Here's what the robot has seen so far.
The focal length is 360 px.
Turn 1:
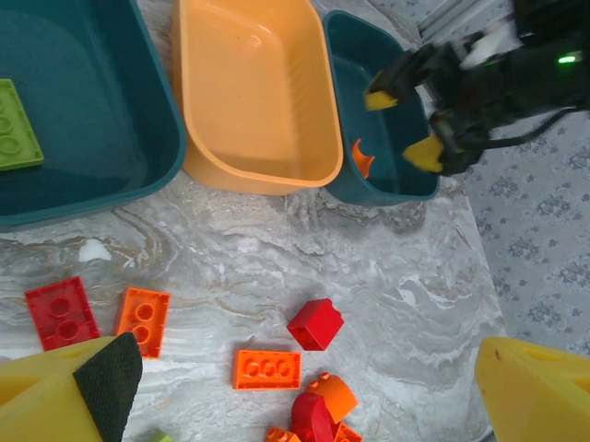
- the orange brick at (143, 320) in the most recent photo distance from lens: 260mm
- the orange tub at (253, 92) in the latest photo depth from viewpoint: 405mm
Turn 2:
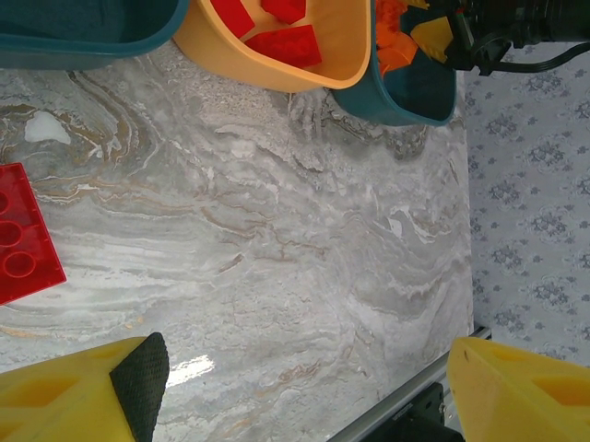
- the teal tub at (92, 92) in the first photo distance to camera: 302mm
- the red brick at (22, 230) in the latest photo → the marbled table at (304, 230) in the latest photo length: 215mm
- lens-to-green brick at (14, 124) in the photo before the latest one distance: 254mm
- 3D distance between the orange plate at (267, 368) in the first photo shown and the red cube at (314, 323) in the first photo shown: 58mm
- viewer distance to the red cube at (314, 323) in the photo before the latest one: 335mm
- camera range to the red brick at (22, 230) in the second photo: 176mm
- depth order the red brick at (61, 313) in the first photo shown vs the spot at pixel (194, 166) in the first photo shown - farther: the spot at pixel (194, 166) in the first photo shown
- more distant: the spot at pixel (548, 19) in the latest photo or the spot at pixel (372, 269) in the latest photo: the spot at pixel (372, 269) in the latest photo
